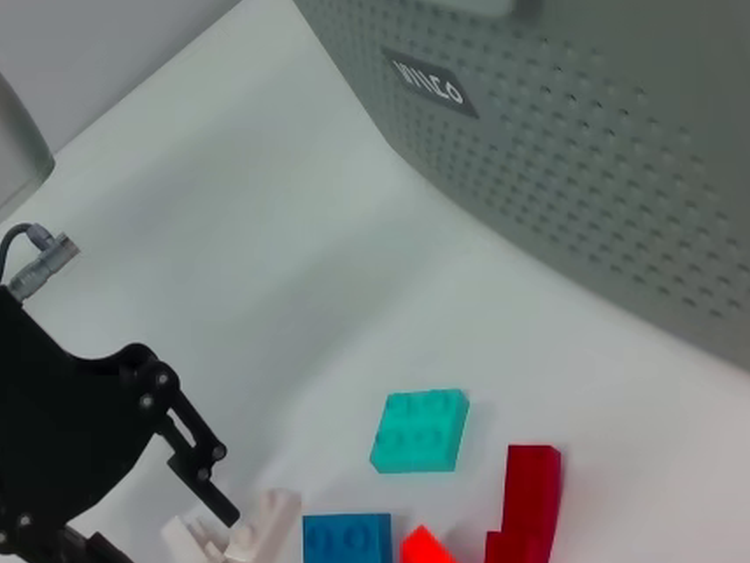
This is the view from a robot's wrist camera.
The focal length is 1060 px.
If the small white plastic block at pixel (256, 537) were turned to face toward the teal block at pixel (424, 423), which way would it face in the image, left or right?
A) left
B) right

B

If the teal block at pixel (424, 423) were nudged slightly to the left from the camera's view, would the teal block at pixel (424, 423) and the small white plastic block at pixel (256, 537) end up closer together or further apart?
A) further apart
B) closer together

B

